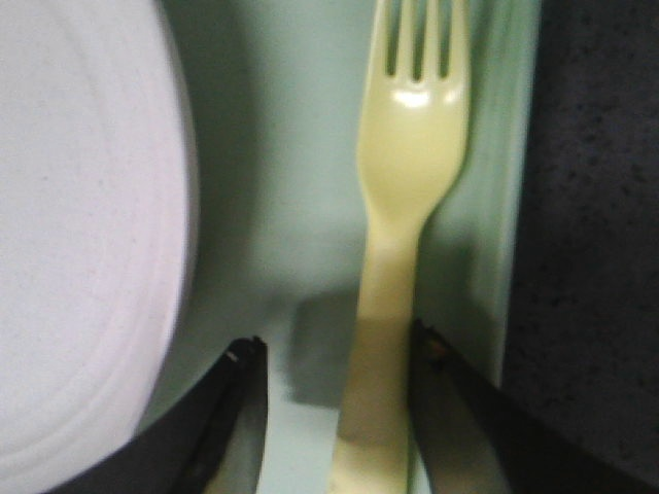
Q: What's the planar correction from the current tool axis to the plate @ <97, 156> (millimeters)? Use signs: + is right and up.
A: -68, 41
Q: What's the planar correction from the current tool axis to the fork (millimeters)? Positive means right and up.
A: 17, 56
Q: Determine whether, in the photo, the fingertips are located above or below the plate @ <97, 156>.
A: below
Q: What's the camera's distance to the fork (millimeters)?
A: 116
